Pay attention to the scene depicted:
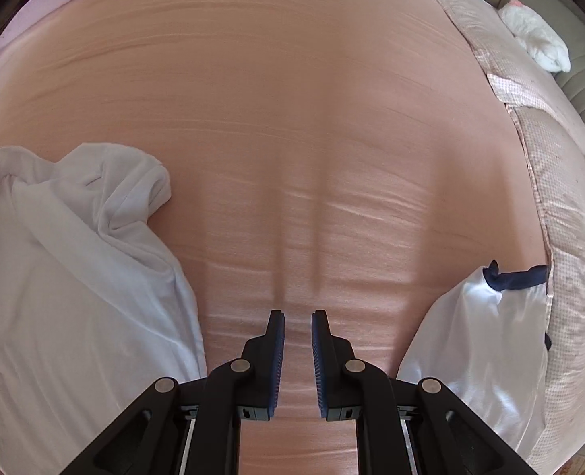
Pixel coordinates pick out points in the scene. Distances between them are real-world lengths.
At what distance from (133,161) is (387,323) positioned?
18.8 centimetres

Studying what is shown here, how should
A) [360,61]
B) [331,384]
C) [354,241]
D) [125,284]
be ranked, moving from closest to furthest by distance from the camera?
1. [331,384]
2. [125,284]
3. [354,241]
4. [360,61]

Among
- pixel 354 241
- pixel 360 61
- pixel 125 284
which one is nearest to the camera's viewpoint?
pixel 125 284

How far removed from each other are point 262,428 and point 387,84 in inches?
11.16

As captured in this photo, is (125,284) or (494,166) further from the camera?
(494,166)

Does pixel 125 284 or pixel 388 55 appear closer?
pixel 125 284

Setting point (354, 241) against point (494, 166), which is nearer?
point (354, 241)

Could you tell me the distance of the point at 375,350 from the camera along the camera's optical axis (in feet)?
0.447

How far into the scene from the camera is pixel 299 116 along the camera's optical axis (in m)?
0.158

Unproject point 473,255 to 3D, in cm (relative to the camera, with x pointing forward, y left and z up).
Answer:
(16.0, -14.5, -1.2)

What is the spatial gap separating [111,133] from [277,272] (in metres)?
0.160

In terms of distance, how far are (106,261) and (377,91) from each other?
9.23 inches

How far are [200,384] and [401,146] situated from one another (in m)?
0.192

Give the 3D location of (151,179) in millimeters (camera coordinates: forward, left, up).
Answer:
(123, 80, 34)

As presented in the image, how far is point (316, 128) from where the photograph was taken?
158 mm

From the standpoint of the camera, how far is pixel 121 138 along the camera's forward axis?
5.37 inches

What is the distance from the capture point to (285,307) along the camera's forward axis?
5.27 inches

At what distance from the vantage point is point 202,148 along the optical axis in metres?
0.143

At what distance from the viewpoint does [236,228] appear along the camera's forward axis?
5.42 inches

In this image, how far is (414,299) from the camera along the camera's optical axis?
14.6 centimetres

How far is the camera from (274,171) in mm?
147

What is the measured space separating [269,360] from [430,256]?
0.431 ft

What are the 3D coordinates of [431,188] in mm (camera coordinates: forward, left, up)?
(164, -105, 39)
